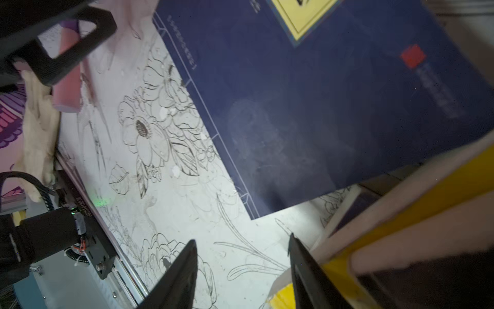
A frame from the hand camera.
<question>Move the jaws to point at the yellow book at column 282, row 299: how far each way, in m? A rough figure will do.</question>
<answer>0.02 m right / 0.03 m down</answer>
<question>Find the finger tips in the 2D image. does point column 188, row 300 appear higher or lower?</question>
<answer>Lower</answer>
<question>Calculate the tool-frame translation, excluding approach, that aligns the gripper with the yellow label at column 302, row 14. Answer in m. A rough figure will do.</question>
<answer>0.03 m right / 0.11 m up</answer>
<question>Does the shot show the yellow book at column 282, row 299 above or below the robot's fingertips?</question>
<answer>Below</answer>
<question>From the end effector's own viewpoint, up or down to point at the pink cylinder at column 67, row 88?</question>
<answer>Up</answer>
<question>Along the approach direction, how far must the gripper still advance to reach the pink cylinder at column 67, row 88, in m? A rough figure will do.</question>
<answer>Around 0.17 m</answer>
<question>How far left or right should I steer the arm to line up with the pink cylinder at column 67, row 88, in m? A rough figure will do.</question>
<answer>0.21 m left</answer>
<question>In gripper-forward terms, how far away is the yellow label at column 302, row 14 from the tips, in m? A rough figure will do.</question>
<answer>Around 0.05 m</answer>
